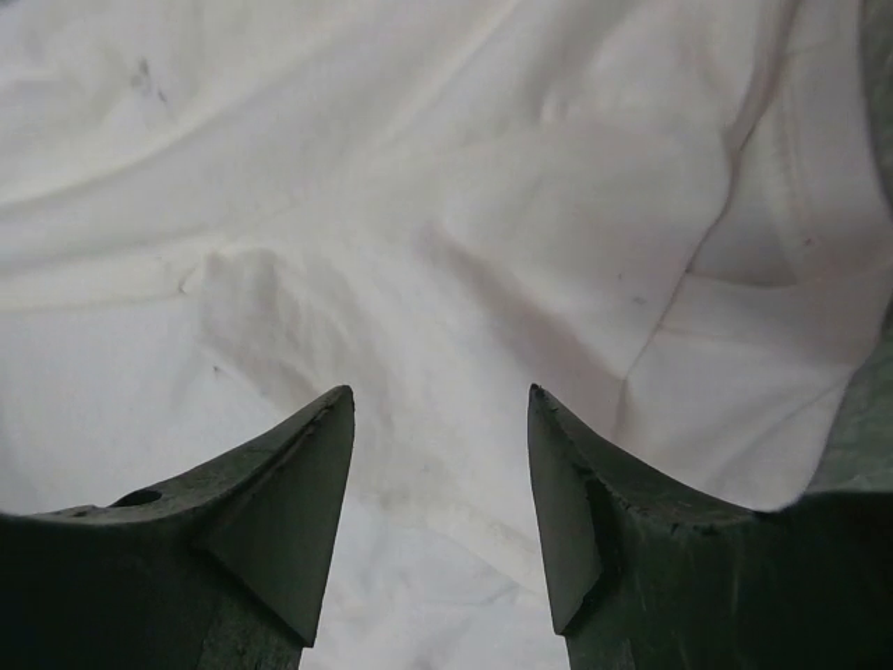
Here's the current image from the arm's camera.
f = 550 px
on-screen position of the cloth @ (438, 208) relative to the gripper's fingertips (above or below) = above
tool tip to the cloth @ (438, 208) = 3 inches
